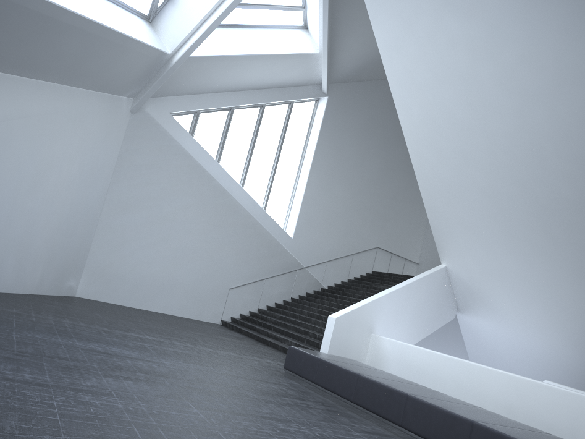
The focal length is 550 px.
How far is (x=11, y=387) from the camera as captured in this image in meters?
4.95

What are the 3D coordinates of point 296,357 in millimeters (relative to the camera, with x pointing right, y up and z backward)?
(68, -2515, -10017)

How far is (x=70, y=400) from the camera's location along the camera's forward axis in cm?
502

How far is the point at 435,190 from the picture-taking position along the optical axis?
1541 centimetres

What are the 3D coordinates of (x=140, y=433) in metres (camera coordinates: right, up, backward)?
(-1.27, -1.79, -4.57)

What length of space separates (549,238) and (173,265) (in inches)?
433

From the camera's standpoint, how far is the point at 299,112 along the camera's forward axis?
21728 millimetres

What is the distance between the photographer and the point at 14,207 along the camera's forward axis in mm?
11640

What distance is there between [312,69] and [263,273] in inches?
301

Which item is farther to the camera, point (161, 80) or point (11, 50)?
point (161, 80)

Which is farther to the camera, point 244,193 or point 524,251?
point 244,193

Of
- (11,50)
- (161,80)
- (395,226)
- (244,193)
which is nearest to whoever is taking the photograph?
(11,50)

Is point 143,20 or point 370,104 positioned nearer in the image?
point 143,20

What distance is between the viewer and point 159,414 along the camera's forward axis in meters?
5.33

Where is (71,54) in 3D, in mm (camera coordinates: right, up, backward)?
(-4678, 3492, -11581)

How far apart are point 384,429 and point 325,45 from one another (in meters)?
13.3

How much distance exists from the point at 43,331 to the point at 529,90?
9.35m

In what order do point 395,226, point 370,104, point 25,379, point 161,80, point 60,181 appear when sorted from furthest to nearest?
1. point 395,226
2. point 370,104
3. point 161,80
4. point 60,181
5. point 25,379

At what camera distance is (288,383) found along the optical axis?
375 inches

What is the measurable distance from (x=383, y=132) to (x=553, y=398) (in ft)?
53.8

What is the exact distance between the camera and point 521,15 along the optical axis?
367 inches

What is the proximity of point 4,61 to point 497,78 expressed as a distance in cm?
943

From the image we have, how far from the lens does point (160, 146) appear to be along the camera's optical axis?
17.0 m
